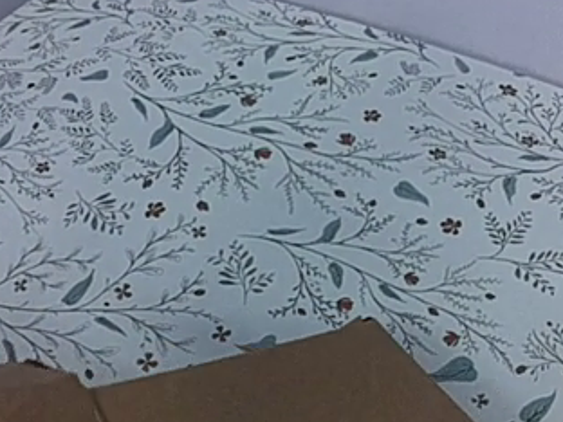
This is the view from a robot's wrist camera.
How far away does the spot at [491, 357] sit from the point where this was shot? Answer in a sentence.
I'd estimate 39.0 centimeters.

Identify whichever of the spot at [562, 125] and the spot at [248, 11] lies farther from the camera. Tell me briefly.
Farther: the spot at [248, 11]

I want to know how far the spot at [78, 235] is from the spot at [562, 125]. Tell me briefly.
Best guess: 44.5 centimeters.

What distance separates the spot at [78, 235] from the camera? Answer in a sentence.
Its depth is about 48.2 centimeters.

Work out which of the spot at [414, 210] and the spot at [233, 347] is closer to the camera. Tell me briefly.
the spot at [233, 347]

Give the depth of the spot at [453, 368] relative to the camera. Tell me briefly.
Depth: 38.8 centimeters.

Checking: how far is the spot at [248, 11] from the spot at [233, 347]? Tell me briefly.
About 42.6 centimeters, straight-line.

